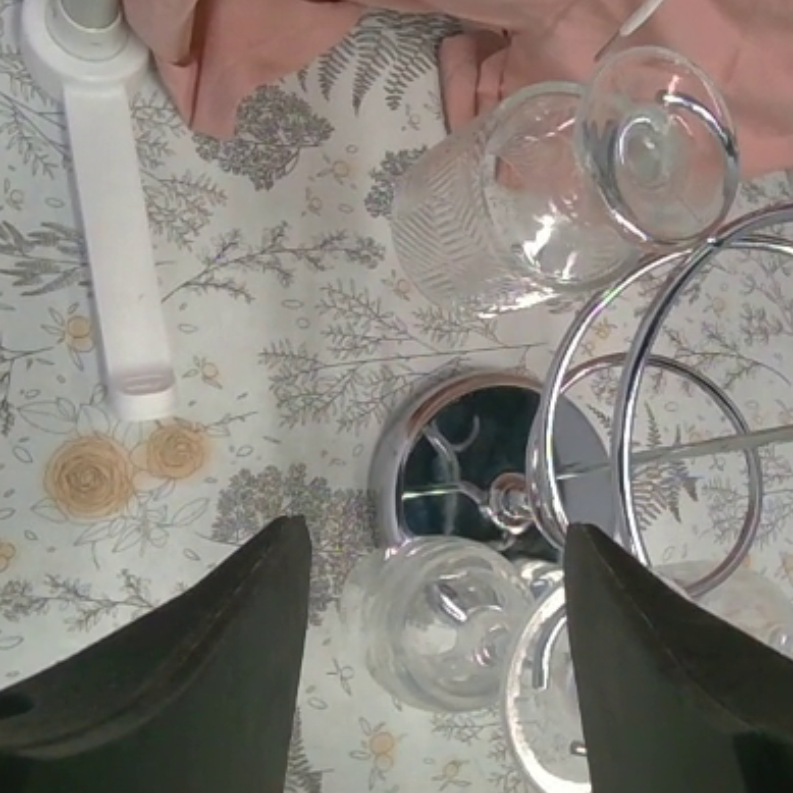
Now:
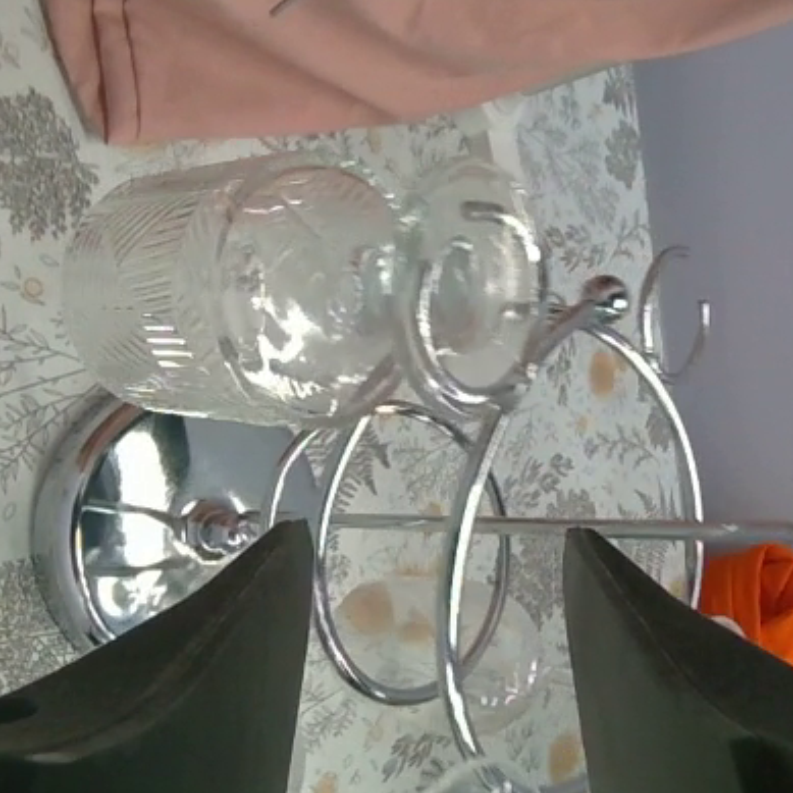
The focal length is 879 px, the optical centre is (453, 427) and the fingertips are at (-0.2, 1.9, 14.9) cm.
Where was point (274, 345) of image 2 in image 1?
[530, 233]
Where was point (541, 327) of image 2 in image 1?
[726, 203]
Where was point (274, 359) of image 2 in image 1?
[531, 246]
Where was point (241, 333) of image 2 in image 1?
[503, 225]
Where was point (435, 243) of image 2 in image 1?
[621, 116]
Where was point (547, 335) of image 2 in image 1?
[739, 219]
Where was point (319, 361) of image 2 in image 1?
[561, 240]
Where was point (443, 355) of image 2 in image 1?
[628, 203]
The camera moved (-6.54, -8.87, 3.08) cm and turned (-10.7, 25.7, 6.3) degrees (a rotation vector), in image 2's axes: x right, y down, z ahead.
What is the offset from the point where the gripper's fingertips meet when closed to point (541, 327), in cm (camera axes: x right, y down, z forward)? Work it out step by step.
In image 1: (726, 203)
Lens distortion: small
With the camera's turn undone = (726, 203) rotated by (10.7, -25.7, -6.3) degrees = (290, 17)
Disparity in y = 17 − 327 = -310 px
Pixels from centre = 17 − 427 = -410 px
Depth = (focal length × move down − pixels from centre × move ahead) / disparity = (879 × (-8.87) − (-410) × 3.08) / (-310) = (-7796.73 − (-1262.8)) / (-310) = -6533.93 / (-310) = 21.1 cm
Right of the camera = (x − centre x) × depth / focal length = (541 − 453) × 21.1 / 879 = 2.1 cm
Down from the camera = (y − centre y) × depth / focal length = (327 − 427) × 21.1 / 879 = -2.4 cm
From the fingertips = (right, down, depth) − fingertips = (2.1, -2.4, 21.1) − (-0.2, 1.9, 14.9) = (2.3, -4.3, 6.2) cm
Is that point where the fingertips would close? no
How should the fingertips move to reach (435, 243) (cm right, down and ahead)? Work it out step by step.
In image 1: (621, 116)
Lens distortion: small
With the camera's turn undone = (621, 116) rotated by (10.7, -25.7, -6.3) degrees = (166, -93)
Disparity in y = -93 − 243 = -336 px
Pixels from centre = -93 − 427 = -520 px
Depth = (focal length × move down − pixels from centre × move ahead) / disparity = (879 × (-8.87) − (-520) × 3.08) / (-336) = (-7796.73 − (-1601.6)) / (-336) = -6195.13 / (-336) = 18.4 cm
Right of the camera = (x − centre x) × depth / focal length = (435 − 453) × 18.4 / 879 = -0.4 cm
Down from the camera = (y − centre y) × depth / focal length = (243 − 427) × 18.4 / 879 = -3.9 cm
From the fingertips = (right, down, depth) − fingertips = (-0.4, -3.9, 18.4) − (-0.2, 1.9, 14.9) = (-0.2, -5.8, 3.5) cm
Is that point where the fingertips would close? no
